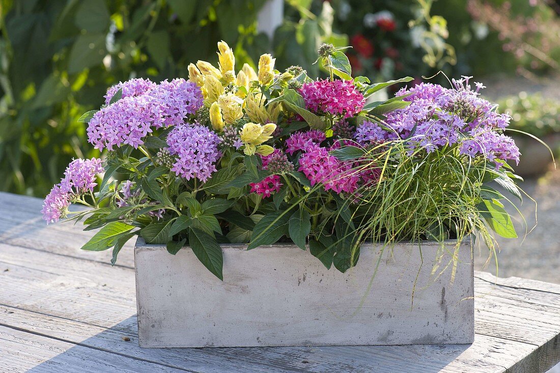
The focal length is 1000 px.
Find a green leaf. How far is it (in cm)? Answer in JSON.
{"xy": [107, 236], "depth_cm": 121.2}
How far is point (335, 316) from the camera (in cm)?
119.7
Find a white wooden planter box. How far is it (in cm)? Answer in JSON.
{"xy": [302, 297], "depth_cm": 119.0}
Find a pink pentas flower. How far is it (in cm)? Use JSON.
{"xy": [332, 98], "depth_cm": 114.8}
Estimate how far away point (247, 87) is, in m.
1.23
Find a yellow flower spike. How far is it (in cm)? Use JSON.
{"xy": [225, 58], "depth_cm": 119.4}
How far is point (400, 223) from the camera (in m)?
1.14
